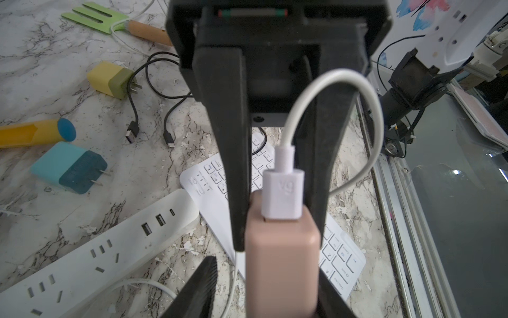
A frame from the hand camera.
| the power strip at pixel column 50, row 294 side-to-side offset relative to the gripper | 16.5 cm left |
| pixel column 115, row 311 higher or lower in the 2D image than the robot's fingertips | lower |
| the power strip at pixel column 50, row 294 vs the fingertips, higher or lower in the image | lower |
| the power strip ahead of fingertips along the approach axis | 2.0 cm |
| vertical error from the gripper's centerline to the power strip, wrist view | 6.4 cm down |
